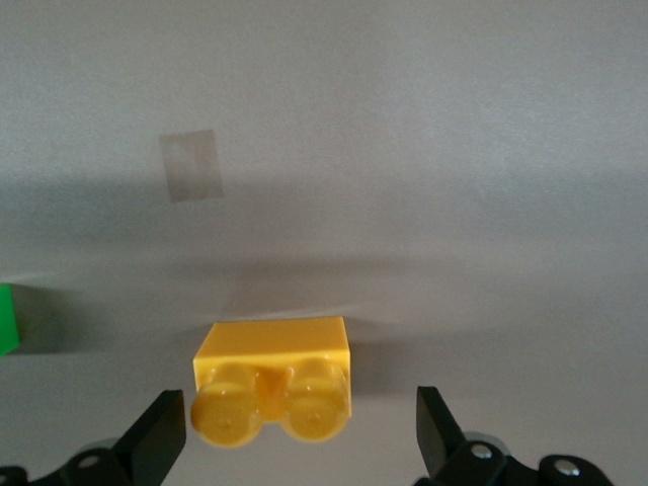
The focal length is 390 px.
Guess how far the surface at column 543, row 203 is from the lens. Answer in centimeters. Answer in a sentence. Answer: The camera sees the surface at column 543, row 203 at a depth of 18.5 centimeters.
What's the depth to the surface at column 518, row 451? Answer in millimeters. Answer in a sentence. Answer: From the lens, the surface at column 518, row 451 is about 211 millimeters away.
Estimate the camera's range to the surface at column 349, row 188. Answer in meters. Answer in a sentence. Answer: The estimated depth of the surface at column 349, row 188 from the camera is 0.178 meters.
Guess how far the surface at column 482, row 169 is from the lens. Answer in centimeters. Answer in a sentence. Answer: The estimated depth of the surface at column 482, row 169 from the camera is 18.0 centimeters.
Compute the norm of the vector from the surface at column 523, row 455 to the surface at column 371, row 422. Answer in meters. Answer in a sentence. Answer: The Euclidean distance from the surface at column 523, row 455 to the surface at column 371, row 422 measures 0.088 meters.
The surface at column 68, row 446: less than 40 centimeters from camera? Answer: Yep
